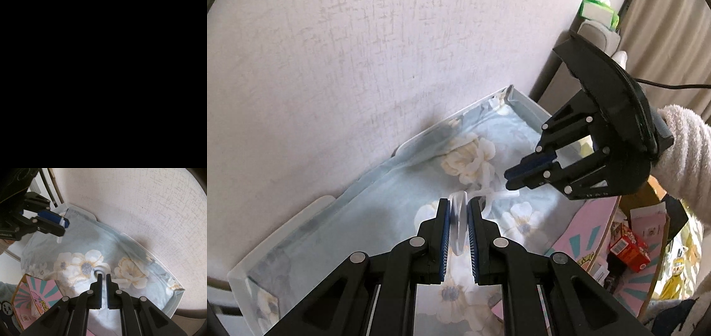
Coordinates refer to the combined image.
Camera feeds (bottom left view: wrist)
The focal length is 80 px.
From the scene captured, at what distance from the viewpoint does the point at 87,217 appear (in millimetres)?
279

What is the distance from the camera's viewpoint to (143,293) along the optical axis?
6.86 inches

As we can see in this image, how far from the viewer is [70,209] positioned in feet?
1.087

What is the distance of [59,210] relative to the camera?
33.4 cm

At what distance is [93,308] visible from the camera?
63 mm

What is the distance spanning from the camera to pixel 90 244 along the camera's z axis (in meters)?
0.241

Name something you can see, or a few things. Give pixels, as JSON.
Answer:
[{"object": "white ring-shaped clip", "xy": [100, 268]}]

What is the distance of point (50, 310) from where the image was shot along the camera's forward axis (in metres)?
0.045

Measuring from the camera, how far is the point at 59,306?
0.053 m
